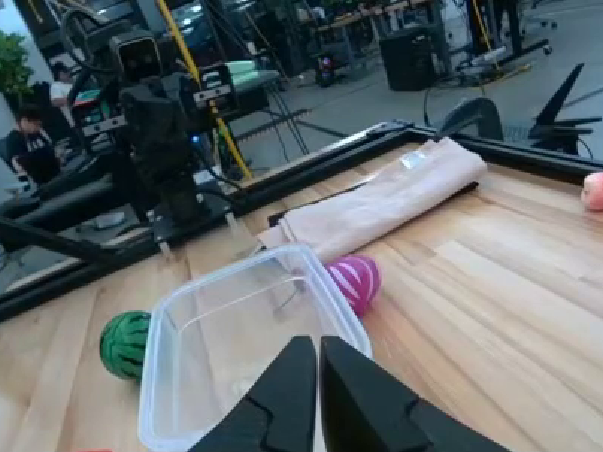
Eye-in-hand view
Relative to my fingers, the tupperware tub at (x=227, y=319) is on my left.
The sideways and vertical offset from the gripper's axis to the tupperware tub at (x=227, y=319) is 4.9 cm to the left and 10.9 cm down.
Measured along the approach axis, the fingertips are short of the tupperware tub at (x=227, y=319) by 24.1 cm.
